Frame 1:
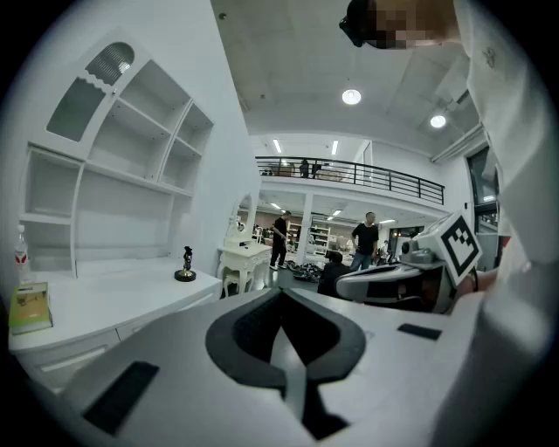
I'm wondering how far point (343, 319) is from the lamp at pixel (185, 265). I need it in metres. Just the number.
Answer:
0.86
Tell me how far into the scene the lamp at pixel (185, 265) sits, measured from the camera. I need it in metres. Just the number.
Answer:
0.66
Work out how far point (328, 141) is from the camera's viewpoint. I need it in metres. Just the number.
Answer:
5.07
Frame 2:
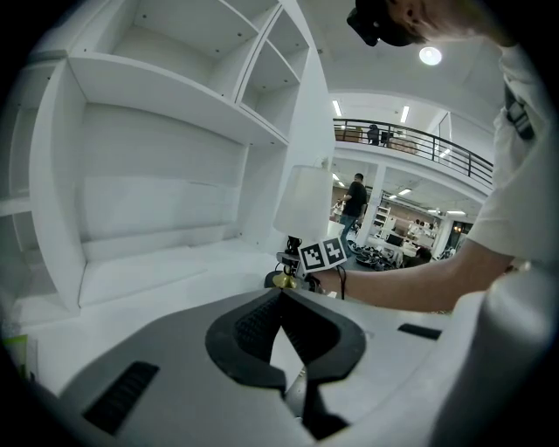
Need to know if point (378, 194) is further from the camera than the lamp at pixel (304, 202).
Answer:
Yes
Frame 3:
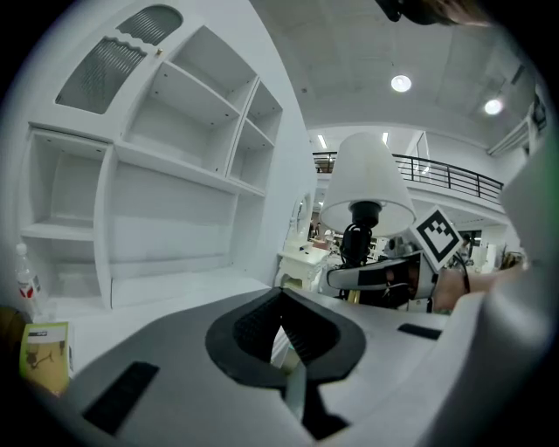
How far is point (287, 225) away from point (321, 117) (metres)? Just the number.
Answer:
4.97
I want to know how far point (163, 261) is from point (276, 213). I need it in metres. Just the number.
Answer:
1.04
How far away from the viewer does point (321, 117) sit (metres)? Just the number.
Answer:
4.08
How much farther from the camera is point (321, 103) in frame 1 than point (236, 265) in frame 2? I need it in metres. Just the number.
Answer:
3.70
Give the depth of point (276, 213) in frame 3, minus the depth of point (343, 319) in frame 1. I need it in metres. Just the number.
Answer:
1.29
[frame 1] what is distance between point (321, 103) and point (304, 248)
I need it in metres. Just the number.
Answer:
5.88
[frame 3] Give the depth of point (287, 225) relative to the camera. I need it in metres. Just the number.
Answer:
1.63
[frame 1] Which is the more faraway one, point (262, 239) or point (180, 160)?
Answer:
point (262, 239)
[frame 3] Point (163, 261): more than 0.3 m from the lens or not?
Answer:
Yes
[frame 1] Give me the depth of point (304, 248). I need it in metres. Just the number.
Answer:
4.16
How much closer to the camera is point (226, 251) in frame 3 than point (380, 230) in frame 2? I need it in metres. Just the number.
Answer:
3.01
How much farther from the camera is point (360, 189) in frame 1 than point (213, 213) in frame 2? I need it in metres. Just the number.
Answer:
3.35
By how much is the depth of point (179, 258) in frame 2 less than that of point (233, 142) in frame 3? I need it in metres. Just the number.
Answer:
0.09
